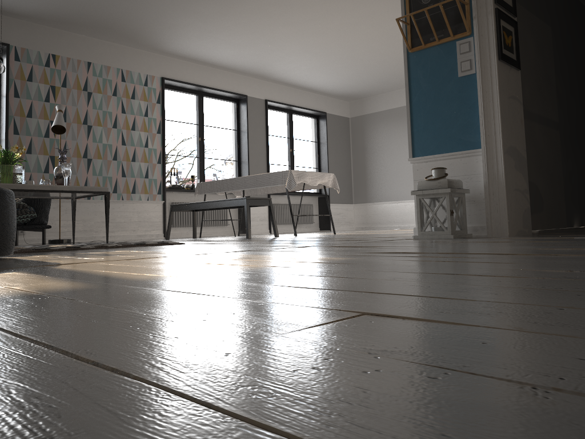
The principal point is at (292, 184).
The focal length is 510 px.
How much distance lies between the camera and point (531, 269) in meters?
1.09

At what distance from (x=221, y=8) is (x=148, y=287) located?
20.4 ft

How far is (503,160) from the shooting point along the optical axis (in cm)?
331

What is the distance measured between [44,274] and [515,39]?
3439mm

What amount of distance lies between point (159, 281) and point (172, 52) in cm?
770

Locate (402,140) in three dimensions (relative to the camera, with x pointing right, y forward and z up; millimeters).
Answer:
(2357, 10832, 943)

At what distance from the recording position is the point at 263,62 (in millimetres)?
8823

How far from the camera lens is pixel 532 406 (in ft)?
0.95

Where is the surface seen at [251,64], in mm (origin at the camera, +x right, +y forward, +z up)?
(-731, 8916, 2127)

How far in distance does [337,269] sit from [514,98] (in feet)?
9.28

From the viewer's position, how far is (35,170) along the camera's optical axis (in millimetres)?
6754

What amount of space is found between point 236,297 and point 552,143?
551cm

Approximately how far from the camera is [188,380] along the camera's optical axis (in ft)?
1.17

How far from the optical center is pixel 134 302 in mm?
770

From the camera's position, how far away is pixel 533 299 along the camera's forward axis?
2.20 ft

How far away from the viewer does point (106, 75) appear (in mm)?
7594

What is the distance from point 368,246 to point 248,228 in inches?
121

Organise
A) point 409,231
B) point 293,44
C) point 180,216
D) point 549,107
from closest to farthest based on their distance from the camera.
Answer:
point 549,107, point 409,231, point 293,44, point 180,216

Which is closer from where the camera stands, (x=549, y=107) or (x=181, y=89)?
(x=549, y=107)

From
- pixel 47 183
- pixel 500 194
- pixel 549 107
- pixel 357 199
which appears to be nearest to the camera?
pixel 500 194

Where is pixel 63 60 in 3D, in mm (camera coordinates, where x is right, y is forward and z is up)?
(-3242, 7144, 1753)

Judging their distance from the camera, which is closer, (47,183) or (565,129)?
(47,183)

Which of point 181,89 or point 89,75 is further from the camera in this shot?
point 181,89
